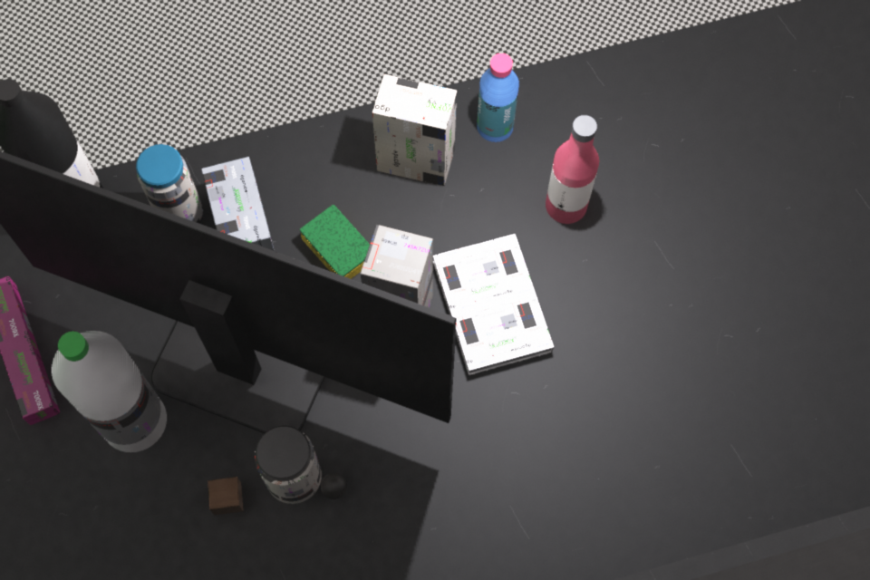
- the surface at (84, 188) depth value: 1.29 m
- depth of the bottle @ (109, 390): 1.43 m
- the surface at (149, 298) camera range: 1.58 m
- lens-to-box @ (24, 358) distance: 1.66 m
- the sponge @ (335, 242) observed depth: 1.73 m
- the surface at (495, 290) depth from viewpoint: 1.71 m
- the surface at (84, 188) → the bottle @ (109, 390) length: 0.26 m
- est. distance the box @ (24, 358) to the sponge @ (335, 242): 0.45 m
